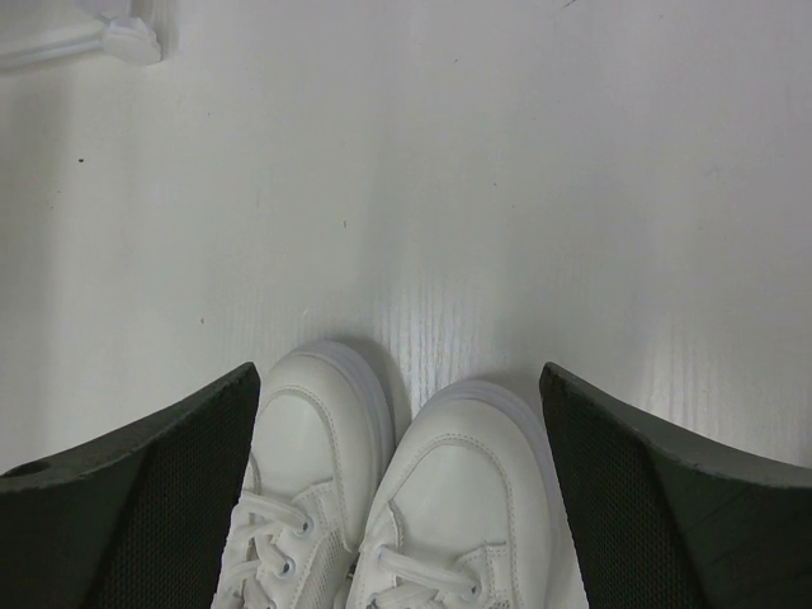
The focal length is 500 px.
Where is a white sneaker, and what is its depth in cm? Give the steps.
Pixel: (458, 527)
Edge pixels: (376, 493), (545, 498)
Size in pixels = √((545 − 376)² + (498 − 493)²) = 169 px
Actual size ≈ 7.6 cm
Depth = focal length × actual size ÷ size in pixels = 500 × 7.6 ÷ 169 = 22.5 cm
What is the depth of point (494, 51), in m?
0.258
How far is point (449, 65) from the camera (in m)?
0.267
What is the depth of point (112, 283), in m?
0.357
